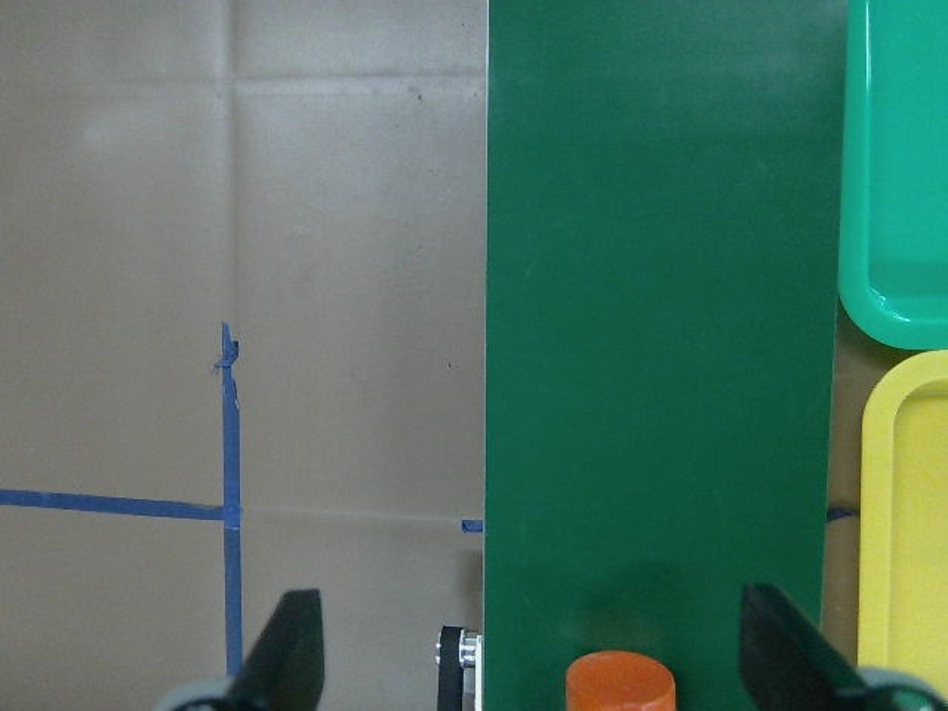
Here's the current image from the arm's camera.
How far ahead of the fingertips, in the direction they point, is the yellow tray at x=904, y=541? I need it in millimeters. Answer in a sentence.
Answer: The remaining forward travel before the fingers are even with the yellow tray at x=904, y=541 is 191 mm.
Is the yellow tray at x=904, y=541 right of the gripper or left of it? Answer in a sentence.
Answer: To line up with the yellow tray at x=904, y=541, the gripper must shift right.
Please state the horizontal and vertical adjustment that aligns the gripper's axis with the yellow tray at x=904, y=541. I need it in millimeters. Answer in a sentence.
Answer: To center the yellow tray at x=904, y=541 on the tool axis, the gripper moves 210 mm to the right and 57 mm down.
